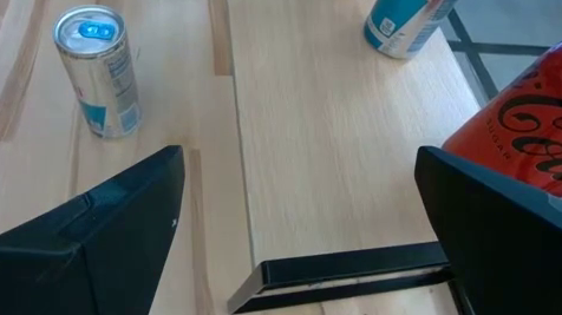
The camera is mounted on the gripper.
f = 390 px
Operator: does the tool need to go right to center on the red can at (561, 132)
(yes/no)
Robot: Yes
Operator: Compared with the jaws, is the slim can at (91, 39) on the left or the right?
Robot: Left
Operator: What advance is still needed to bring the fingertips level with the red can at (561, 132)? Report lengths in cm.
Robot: Roughly 6.6 centimeters
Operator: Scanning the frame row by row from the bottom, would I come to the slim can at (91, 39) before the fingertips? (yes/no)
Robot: No
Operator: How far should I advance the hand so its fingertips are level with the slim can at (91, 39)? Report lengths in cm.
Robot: Roughly 19.3 centimeters
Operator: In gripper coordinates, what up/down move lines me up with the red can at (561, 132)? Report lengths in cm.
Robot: 2.1 centimeters down
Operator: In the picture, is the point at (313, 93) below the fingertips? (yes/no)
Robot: No
